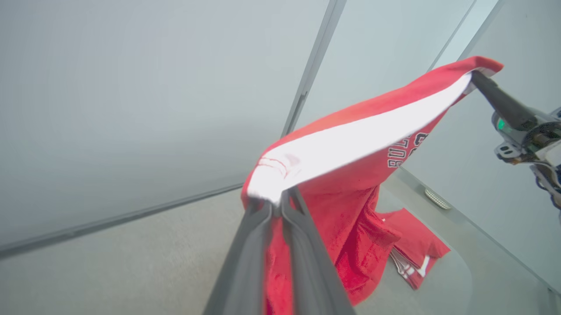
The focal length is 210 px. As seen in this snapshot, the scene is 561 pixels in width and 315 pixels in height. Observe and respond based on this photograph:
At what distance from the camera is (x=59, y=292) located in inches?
10.62

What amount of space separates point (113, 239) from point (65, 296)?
9.6cm

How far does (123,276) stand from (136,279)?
1.9 centimetres

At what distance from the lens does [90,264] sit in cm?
30.9

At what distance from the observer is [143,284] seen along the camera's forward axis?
309mm

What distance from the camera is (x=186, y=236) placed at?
15.33 inches

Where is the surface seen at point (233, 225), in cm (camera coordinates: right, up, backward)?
(-9.5, -11.9, -43.4)

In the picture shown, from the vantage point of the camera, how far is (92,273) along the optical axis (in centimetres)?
30.1

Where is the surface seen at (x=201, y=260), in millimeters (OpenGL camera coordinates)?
(-135, -159, -362)

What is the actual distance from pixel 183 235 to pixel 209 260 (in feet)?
0.229

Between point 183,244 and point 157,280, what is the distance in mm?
69

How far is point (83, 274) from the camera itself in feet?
0.971

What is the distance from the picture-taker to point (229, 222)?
17.35 inches

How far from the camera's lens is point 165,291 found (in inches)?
12.19

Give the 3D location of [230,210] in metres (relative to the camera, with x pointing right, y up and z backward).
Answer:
(-0.109, -0.093, -0.468)

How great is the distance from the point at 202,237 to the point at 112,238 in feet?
0.473

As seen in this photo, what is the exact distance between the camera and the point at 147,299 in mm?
295
